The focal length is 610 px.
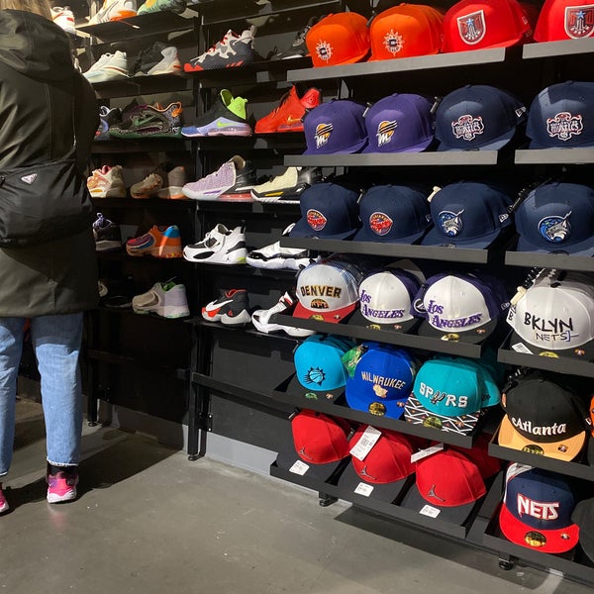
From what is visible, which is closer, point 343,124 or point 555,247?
point 555,247

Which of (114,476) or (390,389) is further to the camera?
(114,476)

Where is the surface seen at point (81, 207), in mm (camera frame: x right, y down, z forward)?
(-803, -334, 2270)

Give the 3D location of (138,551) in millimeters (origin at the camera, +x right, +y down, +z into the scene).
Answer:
(-574, 922, 2199)

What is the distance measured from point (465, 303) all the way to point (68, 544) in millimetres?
1658

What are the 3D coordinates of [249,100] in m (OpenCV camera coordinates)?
(-0.22, -0.91, 2.82)

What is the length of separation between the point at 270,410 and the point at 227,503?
20.1 inches

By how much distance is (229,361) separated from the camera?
304 cm

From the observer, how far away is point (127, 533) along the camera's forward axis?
7.59 ft

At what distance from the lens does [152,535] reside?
2.31 m

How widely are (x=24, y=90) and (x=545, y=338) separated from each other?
1943 millimetres

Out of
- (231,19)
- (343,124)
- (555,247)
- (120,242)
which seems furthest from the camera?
(120,242)

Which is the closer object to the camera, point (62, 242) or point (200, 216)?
point (62, 242)

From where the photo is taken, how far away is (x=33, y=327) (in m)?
2.44

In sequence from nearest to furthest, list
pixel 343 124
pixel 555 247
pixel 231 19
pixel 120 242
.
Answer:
pixel 555 247 < pixel 343 124 < pixel 231 19 < pixel 120 242

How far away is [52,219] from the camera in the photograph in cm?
221

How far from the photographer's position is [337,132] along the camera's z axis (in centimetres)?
211

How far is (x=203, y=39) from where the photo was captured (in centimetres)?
276

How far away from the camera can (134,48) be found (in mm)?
3238

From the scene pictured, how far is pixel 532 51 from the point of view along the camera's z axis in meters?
1.73

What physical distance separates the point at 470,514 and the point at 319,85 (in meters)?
1.74

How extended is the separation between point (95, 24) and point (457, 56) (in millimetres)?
2012

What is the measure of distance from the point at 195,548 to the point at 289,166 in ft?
4.86
